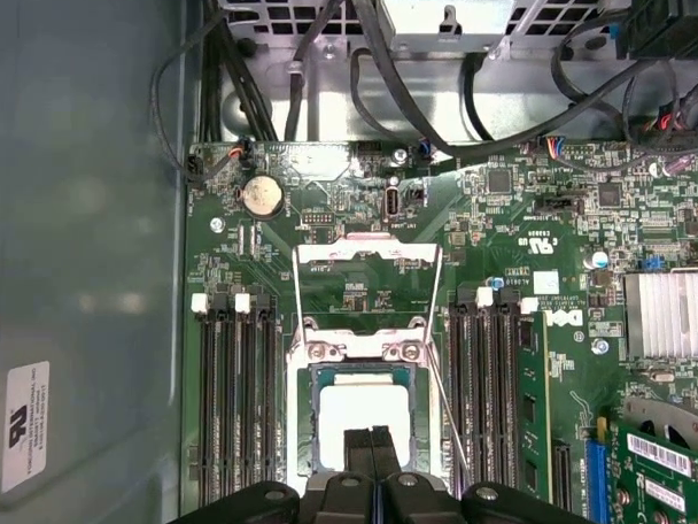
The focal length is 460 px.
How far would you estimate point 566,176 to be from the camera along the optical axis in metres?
0.240

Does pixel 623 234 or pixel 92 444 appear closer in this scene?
pixel 92 444

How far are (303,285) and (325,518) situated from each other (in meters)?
0.146

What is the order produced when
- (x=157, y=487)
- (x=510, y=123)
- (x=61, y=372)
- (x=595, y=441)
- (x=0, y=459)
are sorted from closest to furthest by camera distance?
(x=0, y=459) < (x=61, y=372) < (x=157, y=487) < (x=595, y=441) < (x=510, y=123)

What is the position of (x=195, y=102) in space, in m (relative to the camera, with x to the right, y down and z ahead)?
(-0.086, -0.089, 0.252)

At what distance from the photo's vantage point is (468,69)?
254mm

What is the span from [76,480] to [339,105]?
0.210 meters

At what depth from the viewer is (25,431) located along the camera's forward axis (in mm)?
117

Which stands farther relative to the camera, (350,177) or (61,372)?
(350,177)

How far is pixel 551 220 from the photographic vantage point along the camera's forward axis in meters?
0.237

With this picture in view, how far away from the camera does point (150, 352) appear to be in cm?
19.6

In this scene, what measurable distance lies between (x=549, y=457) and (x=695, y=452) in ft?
0.169

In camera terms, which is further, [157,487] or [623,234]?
[623,234]

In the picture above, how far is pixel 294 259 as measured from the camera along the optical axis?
225mm

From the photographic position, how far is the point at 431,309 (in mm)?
228

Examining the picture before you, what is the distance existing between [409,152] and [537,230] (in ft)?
0.256

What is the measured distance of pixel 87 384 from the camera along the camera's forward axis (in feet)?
0.481

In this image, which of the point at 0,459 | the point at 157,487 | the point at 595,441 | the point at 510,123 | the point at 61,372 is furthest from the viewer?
the point at 510,123

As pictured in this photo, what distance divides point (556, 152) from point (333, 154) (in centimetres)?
11.0

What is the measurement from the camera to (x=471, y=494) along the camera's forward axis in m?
0.103

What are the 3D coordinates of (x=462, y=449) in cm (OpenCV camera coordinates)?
(5.6, 9.2, 22.3)

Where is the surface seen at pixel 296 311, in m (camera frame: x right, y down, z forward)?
(-0.026, 0.025, 0.228)

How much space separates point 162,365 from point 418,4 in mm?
184
